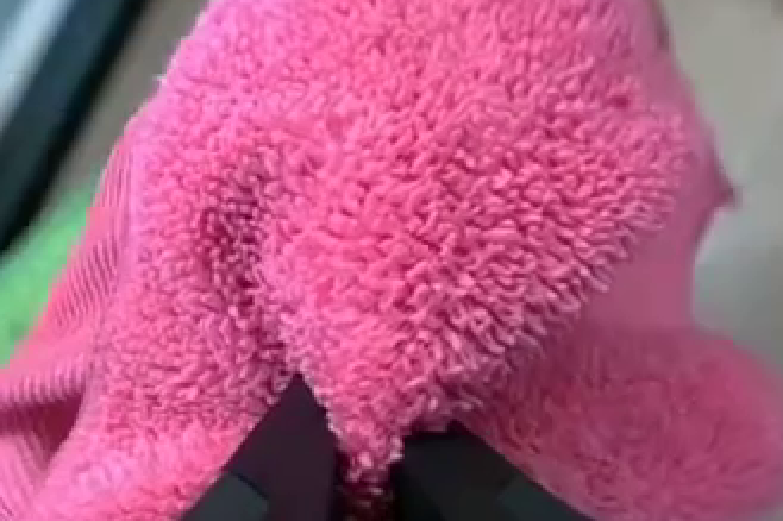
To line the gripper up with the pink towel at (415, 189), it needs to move 0.5 centimeters right.
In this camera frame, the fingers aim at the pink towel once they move up.
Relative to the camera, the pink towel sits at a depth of 8.7 centimeters.
